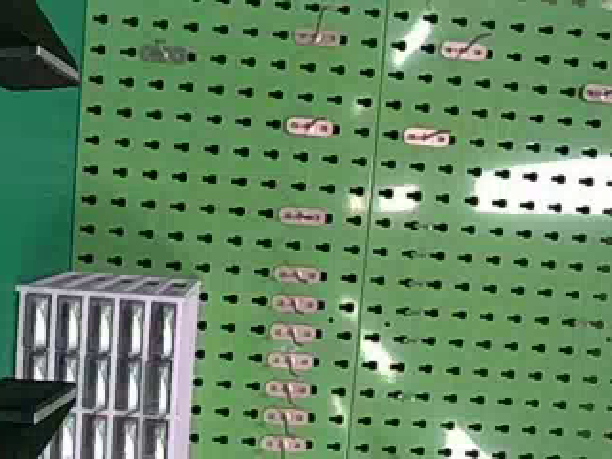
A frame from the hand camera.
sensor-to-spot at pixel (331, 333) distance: 69.7 cm
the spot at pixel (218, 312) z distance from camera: 67.7 cm
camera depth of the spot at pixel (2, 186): 46.2 cm
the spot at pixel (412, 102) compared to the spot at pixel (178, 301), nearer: The spot at pixel (178, 301)
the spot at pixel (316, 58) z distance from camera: 67.2 cm
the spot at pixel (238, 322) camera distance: 68.1 cm
